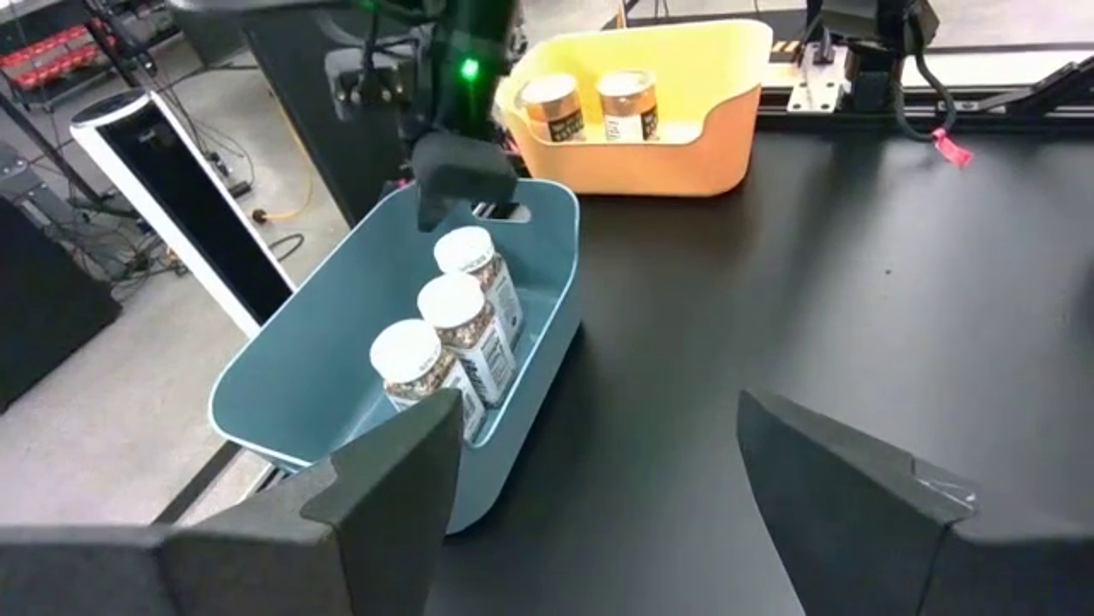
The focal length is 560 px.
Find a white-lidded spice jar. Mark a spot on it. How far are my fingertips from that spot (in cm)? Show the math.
Where the fingertips would meet: pixel (603, 410), depth ~ 11.0 cm
White-lidded spice jar: pixel (457, 310), depth ~ 38.5 cm
Ahead = object depth - fingertip depth = 38.5 - 11.0 = 27.5 cm
Right of the fingertips ~ -7.6 cm
Down from the fingertips ~ -2.1 cm
Total distance = sqrt(ahead**2 + right**2 + down**2) = sqrt(27.5**2 + (-7.6)**2 + (-2.1)**2) = 28.6 cm
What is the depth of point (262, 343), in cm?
38.9
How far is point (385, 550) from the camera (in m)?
0.07
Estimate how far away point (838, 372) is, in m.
0.41
